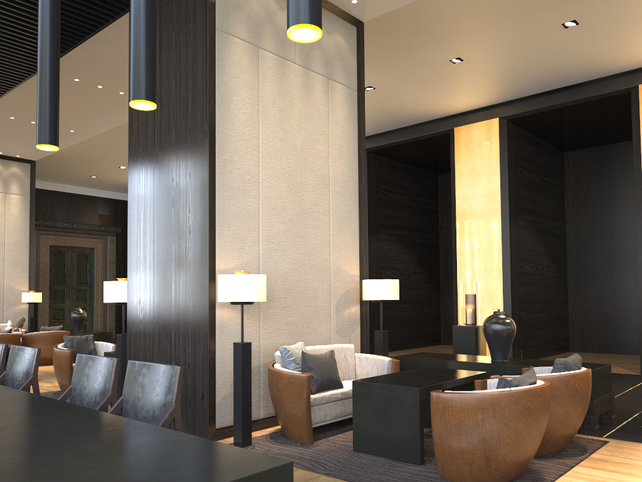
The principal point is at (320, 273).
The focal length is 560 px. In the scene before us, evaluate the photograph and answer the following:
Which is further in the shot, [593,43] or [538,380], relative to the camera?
[593,43]

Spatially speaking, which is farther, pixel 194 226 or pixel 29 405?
pixel 194 226

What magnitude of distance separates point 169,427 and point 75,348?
5.12m

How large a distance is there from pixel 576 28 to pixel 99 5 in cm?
545

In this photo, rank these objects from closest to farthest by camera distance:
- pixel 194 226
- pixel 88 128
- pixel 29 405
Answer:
1. pixel 29 405
2. pixel 194 226
3. pixel 88 128

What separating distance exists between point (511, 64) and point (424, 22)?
74.6 inches

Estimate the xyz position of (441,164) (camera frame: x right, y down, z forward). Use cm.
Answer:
(271, -246, 1246)

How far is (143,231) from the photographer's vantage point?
5113 mm

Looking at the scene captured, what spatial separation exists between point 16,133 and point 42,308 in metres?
6.30

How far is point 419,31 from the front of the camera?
22.3 ft

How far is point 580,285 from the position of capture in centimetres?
1126

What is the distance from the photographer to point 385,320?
11630 mm

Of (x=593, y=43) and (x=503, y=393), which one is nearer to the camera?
(x=503, y=393)

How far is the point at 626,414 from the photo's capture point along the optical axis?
5.26 metres

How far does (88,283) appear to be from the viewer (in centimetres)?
1610

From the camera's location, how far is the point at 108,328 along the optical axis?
1629 cm

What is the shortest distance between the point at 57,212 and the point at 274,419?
12.8 metres

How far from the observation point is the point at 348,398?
482 cm

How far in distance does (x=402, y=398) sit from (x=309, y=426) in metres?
0.87

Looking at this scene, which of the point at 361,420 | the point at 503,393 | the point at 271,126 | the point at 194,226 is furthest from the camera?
the point at 271,126

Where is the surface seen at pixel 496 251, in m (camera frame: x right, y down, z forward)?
(2.97, -0.38, 9.40)

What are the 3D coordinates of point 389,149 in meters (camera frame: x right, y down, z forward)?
(1.37, -2.51, 11.20)

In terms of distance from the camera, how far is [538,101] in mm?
8997
